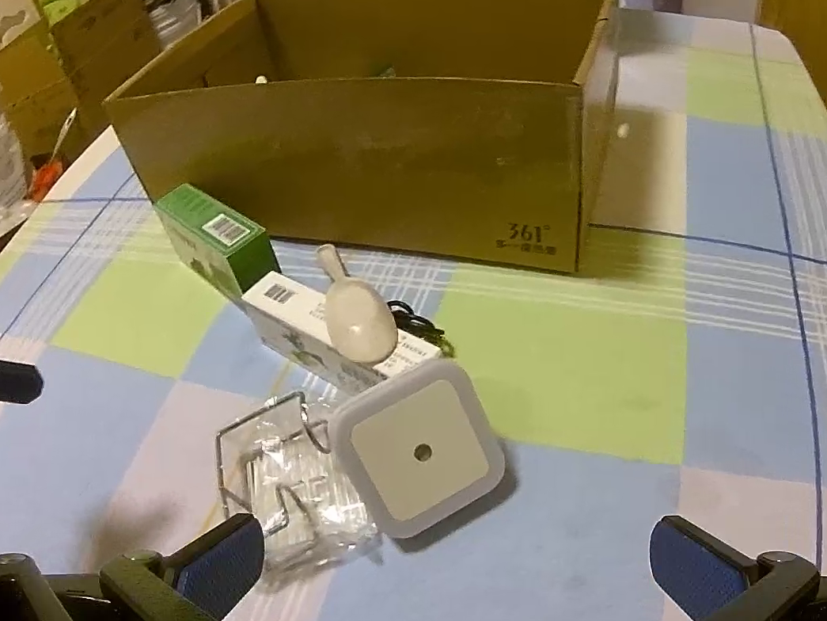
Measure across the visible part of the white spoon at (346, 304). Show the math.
Physical size: about 2.9 cm
Edge pixels: (324, 312), (377, 294)
Size in pixels = sqrt((377 - 324)^2 + (312 - 294)^2) = 56 px
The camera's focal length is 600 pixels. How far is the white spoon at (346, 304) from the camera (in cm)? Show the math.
Distance = focal length * physical size / size in pixels = 600 * 2.9 / 56 = 31.1 cm
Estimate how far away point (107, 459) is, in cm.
32.1
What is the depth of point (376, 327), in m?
0.288
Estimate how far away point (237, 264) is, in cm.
33.9
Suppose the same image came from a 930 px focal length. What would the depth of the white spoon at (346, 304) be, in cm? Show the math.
Distance = focal length * physical size / size in pixels = 930 * 2.9 / 56 = 48.2 cm
